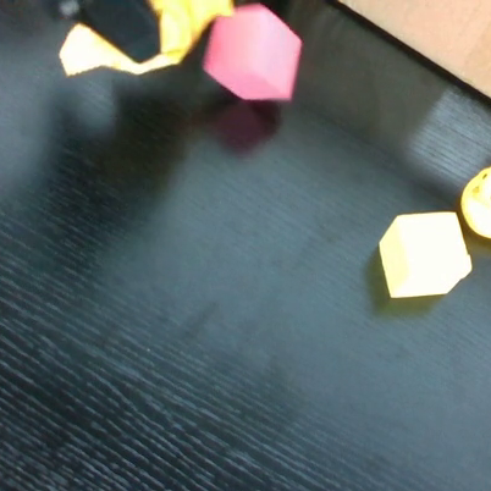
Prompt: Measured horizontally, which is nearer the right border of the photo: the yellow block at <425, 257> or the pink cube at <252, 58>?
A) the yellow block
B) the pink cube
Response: A) the yellow block

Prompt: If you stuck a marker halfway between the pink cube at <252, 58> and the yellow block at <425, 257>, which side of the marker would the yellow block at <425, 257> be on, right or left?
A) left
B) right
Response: B) right

